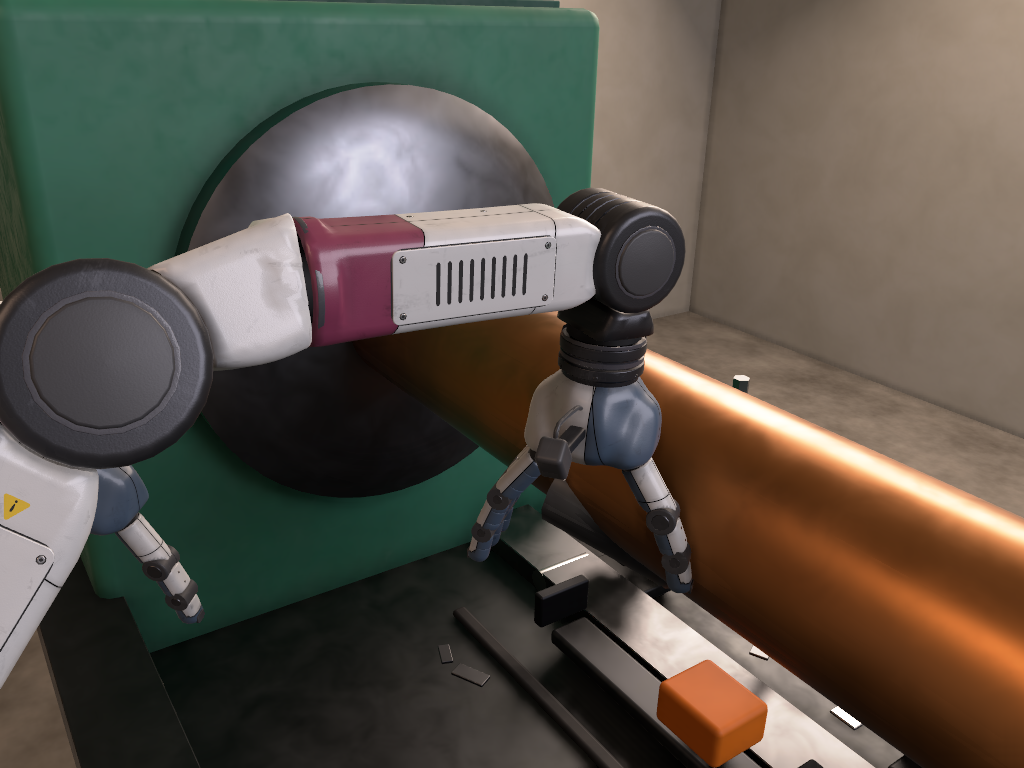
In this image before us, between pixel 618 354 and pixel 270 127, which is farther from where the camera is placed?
pixel 270 127

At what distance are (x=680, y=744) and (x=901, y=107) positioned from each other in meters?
3.862

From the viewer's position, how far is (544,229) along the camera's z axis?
1.709 feet

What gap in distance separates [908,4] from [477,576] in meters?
3.751

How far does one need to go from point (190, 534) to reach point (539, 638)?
1.614ft

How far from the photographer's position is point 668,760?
103.9cm

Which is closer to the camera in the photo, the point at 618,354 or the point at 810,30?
the point at 618,354

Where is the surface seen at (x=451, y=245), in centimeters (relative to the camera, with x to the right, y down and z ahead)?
(-3.4, -7.7, 49.3)

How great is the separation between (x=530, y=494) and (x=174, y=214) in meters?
0.742

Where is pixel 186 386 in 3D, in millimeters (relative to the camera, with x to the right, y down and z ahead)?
(-153, 1, 417)

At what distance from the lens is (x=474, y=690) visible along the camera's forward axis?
3.735 feet

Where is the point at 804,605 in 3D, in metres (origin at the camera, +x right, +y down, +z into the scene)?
(0.189, 0.143, 0.572)

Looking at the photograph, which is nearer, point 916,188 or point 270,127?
point 270,127

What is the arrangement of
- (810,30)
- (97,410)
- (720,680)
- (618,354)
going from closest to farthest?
(97,410)
(618,354)
(720,680)
(810,30)

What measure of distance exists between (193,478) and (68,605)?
220 millimetres

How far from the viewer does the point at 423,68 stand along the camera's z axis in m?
1.131

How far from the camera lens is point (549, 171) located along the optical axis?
51.00 inches

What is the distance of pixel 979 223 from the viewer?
153.58 inches

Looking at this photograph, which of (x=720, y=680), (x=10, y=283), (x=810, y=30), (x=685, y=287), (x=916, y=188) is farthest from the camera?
(x=685, y=287)

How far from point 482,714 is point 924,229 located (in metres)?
3.768

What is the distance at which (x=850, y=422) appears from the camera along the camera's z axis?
13.289ft

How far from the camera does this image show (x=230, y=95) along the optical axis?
1.009 m

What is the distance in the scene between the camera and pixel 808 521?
585 millimetres
